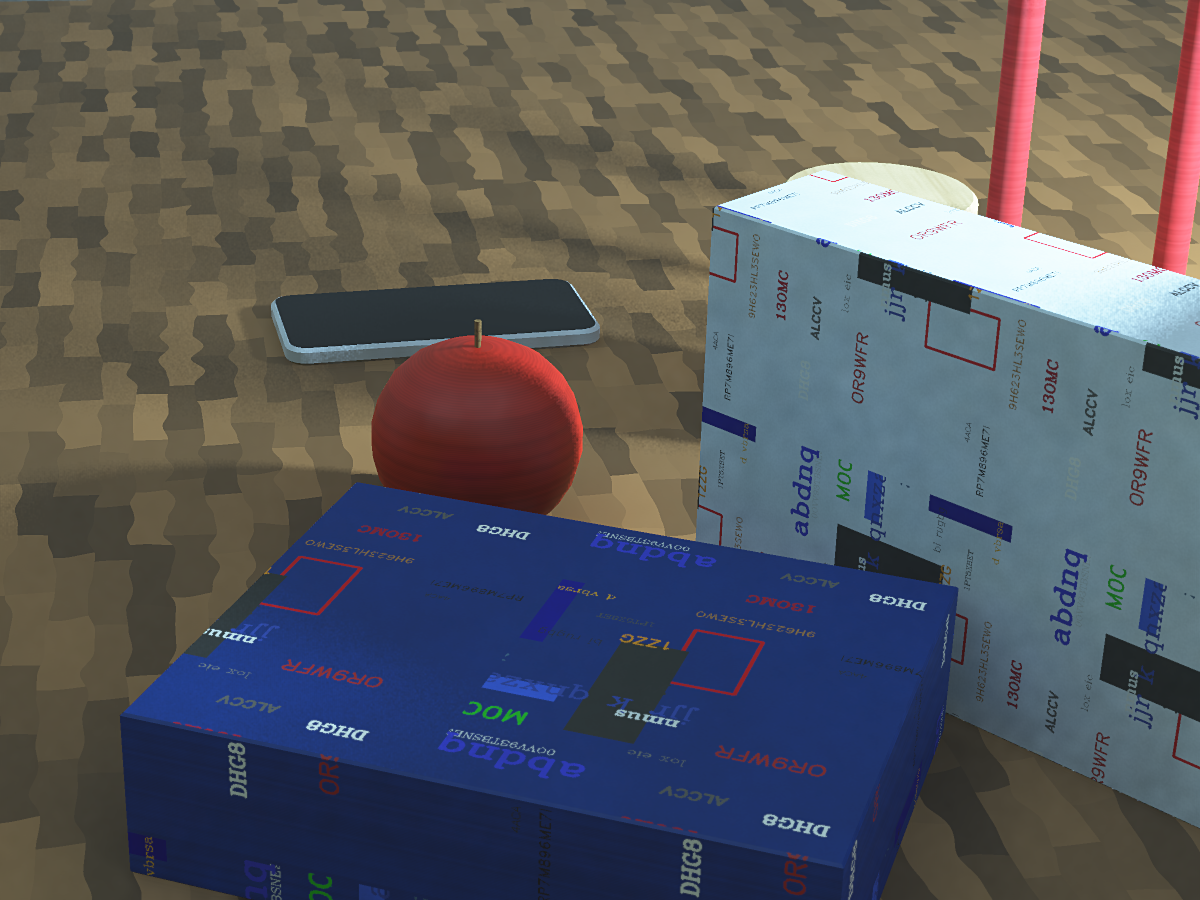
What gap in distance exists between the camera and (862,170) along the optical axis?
956mm

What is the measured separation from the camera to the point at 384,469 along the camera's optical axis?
840mm

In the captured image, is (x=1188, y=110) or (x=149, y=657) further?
(x=1188, y=110)

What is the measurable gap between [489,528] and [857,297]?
141 millimetres

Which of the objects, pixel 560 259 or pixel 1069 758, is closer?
pixel 1069 758

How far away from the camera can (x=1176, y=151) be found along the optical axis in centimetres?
106.2

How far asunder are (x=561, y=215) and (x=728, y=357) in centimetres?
43.9

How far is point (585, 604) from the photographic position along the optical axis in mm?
706

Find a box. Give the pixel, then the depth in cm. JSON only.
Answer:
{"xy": [539, 717], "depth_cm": 64.5}

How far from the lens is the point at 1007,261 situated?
2.366 feet

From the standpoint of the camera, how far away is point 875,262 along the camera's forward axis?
722 millimetres

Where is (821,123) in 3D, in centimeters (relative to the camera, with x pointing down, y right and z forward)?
(-19.4, 13.2, 136.7)

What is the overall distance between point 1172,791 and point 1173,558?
7.7 centimetres

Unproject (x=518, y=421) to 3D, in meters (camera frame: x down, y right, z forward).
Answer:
(-0.010, -0.029, 0.823)

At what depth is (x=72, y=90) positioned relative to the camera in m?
1.39

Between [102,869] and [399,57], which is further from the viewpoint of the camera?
[399,57]

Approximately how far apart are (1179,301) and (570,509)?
0.908 feet

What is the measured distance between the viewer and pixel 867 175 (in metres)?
0.95
